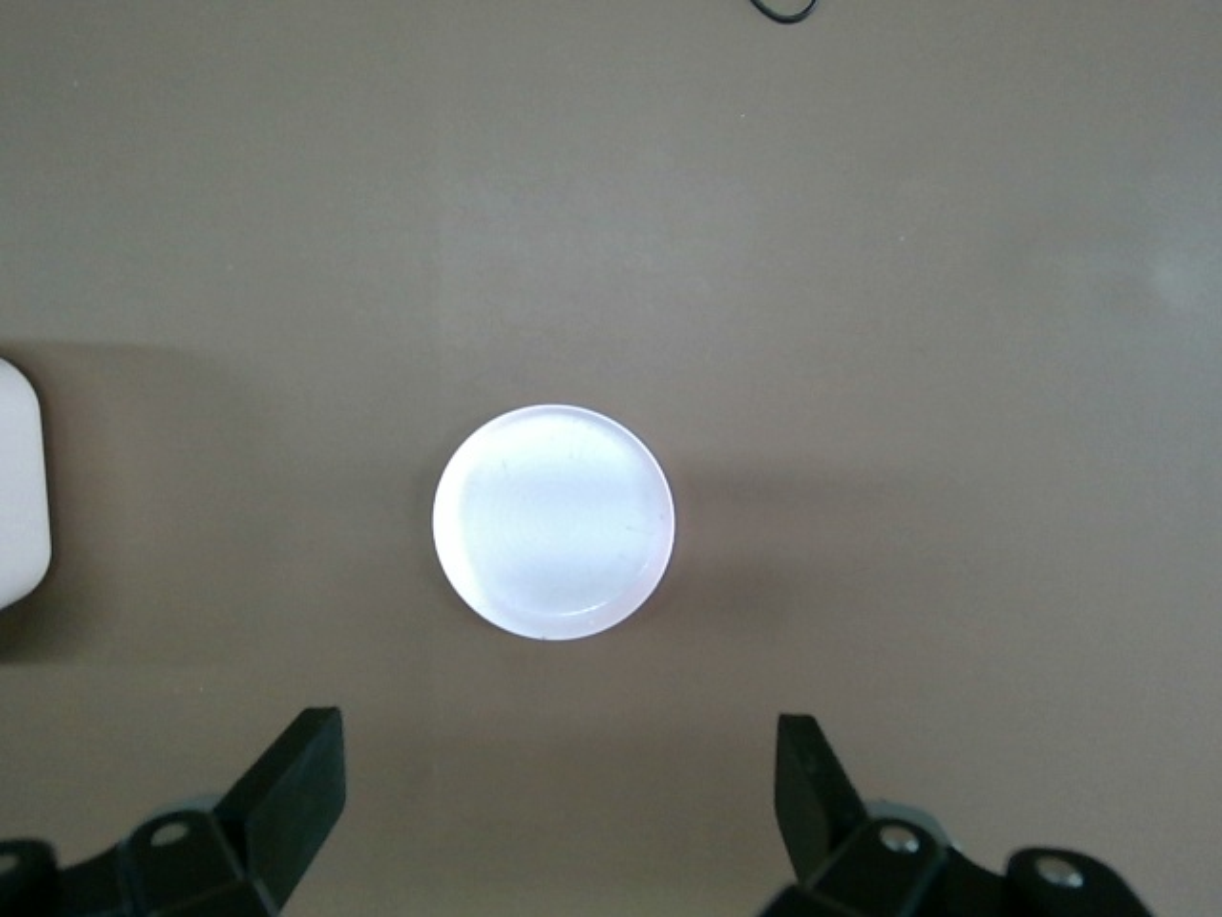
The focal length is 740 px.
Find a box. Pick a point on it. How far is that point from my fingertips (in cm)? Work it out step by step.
Where the fingertips would meet: at (566, 730), depth ≈ 16.4 cm
Box: at (18, 480), depth ≈ 53.0 cm
Ahead = object depth - fingertip depth = 53.0 - 16.4 = 36.6 cm
Right of the fingertips ≈ -42.2 cm
Down from the fingertips ≈ -4.6 cm
Distance = √(ahead² + right² + down²) = √(36.6² + (-42.2)² + (-4.6)²) = 56.0 cm
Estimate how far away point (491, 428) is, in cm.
56.0
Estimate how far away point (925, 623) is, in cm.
60.0
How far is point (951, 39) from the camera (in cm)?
53.5
